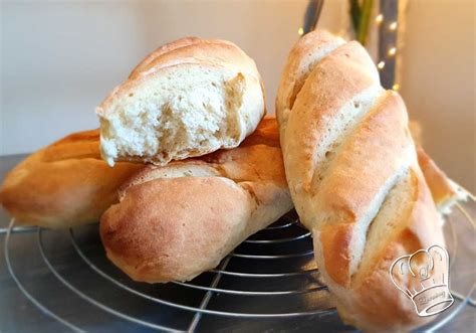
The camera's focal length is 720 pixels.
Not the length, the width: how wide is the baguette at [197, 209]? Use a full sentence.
To grasp the baguette at [197, 209], the gripper must open about 2.6 inches.

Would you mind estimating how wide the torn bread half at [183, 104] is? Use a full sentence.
To grasp the torn bread half at [183, 104], the gripper must open about 3.0 inches.

